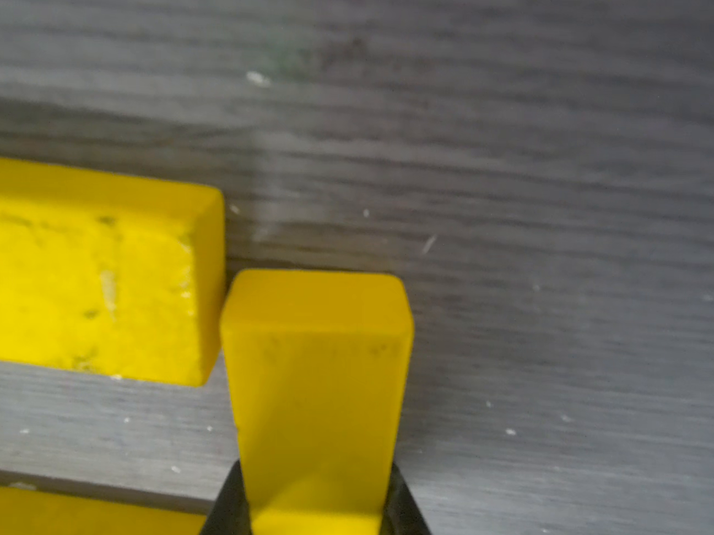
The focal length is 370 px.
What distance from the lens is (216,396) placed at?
0.272 ft

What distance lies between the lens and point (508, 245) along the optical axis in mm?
64

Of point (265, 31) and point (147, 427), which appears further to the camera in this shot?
point (147, 427)

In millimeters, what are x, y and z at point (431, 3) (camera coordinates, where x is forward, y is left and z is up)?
(48, -9, 31)

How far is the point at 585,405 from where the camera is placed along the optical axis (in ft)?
0.268

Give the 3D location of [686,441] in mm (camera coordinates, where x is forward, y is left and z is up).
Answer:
(86, -72, -36)

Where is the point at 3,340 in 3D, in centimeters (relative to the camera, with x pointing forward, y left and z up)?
(5.8, 5.9, -1.1)

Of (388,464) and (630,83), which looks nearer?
(630,83)

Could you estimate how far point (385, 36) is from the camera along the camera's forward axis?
50 millimetres

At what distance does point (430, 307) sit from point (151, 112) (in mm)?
56

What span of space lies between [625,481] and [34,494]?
160 mm

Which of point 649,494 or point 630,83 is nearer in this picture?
point 630,83

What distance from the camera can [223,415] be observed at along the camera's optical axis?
0.086 meters

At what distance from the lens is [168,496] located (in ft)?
0.341

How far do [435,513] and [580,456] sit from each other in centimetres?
4.0

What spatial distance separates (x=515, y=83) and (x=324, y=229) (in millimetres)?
34

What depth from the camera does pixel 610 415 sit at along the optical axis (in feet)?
0.272

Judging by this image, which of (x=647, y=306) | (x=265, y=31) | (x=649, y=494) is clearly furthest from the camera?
(x=649, y=494)

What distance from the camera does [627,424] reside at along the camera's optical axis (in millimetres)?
84

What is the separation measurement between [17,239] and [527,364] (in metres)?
0.090

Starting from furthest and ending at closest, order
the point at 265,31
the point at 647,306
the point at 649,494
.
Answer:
the point at 649,494 > the point at 647,306 > the point at 265,31

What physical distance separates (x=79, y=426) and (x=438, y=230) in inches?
3.86

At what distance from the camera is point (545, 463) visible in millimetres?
91
